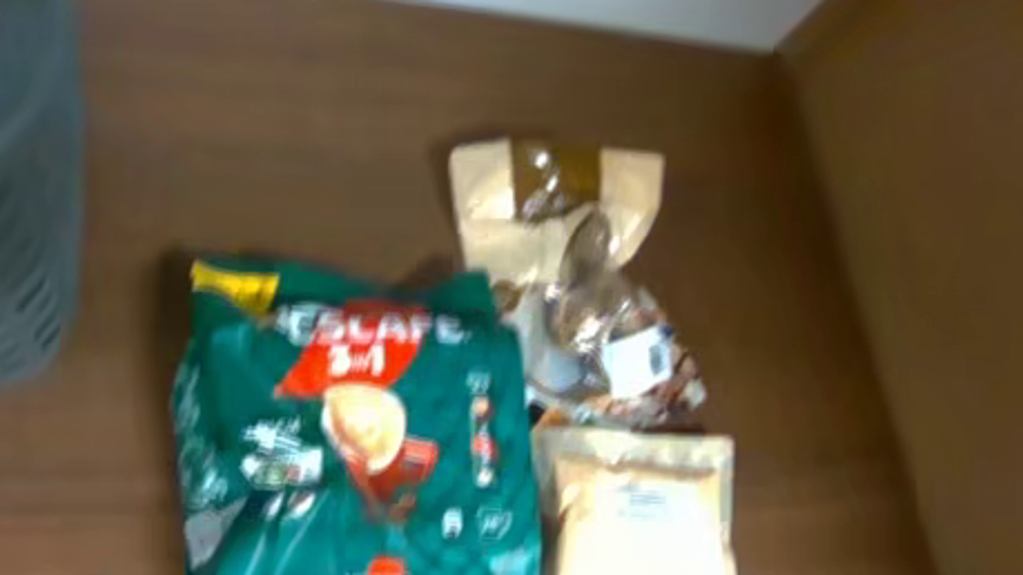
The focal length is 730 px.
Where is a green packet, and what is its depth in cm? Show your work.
Pixel: (351, 411)
Edges: (179, 468), (528, 439)
Size in the image = sqrt((528 - 179)^2 + (468 - 439)^2) = 350 px
Physical size: about 19.6 cm
Distance from the camera = focal length * physical size / size in the image = 730 * 19.6 / 350 = 40.9 cm
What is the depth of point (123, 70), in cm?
50.6
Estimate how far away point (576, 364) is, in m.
0.527
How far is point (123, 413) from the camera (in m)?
0.432
